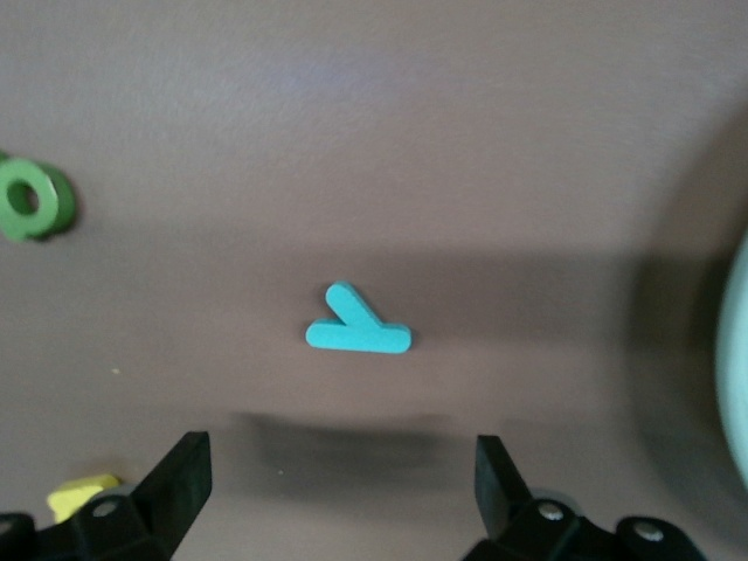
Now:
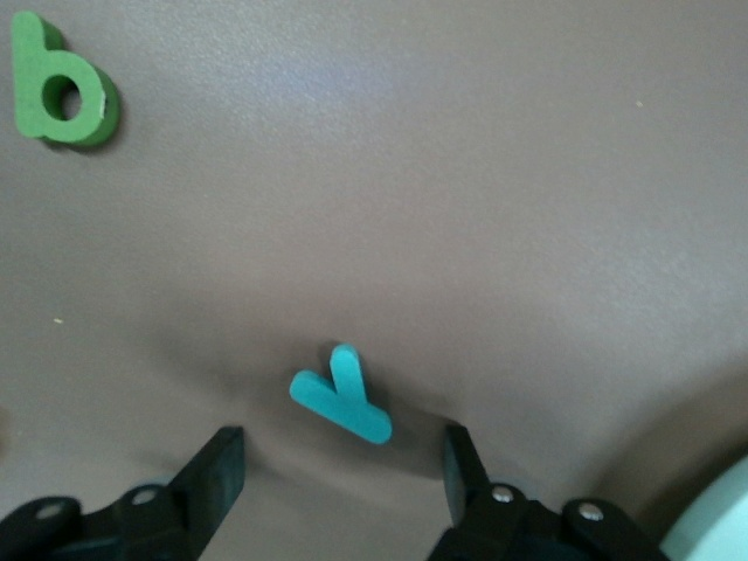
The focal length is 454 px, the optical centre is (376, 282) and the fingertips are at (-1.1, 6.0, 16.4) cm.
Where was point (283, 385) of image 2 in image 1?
[300, 338]
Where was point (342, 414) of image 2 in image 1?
[361, 342]
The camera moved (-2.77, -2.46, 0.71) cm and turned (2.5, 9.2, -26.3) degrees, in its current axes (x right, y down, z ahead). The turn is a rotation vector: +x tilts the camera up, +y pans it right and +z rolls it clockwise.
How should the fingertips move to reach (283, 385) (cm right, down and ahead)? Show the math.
In image 1: (300, 338)
Lens distortion: small
Corrected for the turn = (300, 338) rotated by (-2.5, -9.2, 26.3) degrees = (202, 302)
Shift in y = 302 − 385 = -83 px
Pixels from centre = 302 − 282 = 20 px
Depth = (focal length × move down − pixels from centre × move ahead) / shift = (454 × (-2.46) − 20 × 0.71) / (-83) = (-1116.84 − 14.2) / (-83) = -1131.04 / (-83) = 13.6 cm
Right of the camera = (x − centre x) × depth / focal length = (283 − 376) × 13.6 / 454 = -2.8 cm
Down from the camera = (y − centre y) × depth / focal length = (385 − 282) × 13.6 / 454 = 3.1 cm
Offset = (right, down, depth) − fingertips = (-2.8, 3.1, 13.6) − (-1.1, 6.0, 16.4) = (-1.7, -2.9, -2.8) cm
Between the fingers? no
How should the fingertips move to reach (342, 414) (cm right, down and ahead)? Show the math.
In image 1: (361, 342)
Lens distortion: small
Corrected for the turn = (361, 342) rotated by (-2.5, -9.2, 26.3) degrees = (259, 333)
Shift in x = 259 − 342 = -83 px
Pixels from centre = 259 − 376 = -117 px
Depth = (focal length × move right − pixels from centre × move ahead) / shift = (454 × (-2.77) − (-117) × 0.71) / (-83) = (-1257.58 − (-83.07)) / (-83) = -1174.51 / (-83) = 14.2 cm
Right of the camera = (x − centre x) × depth / focal length = (342 − 376) × 14.2 / 454 = -1.1 cm
Down from the camera = (y − centre y) × depth / focal length = (414 − 282) × 14.2 / 454 = 4.1 cm
Offset = (right, down, depth) − fingertips = (-1.1, 4.1, 14.2) − (-1.1, 6.0, 16.4) = (0.0, -1.9, -2.2) cm
Between the fingers? no
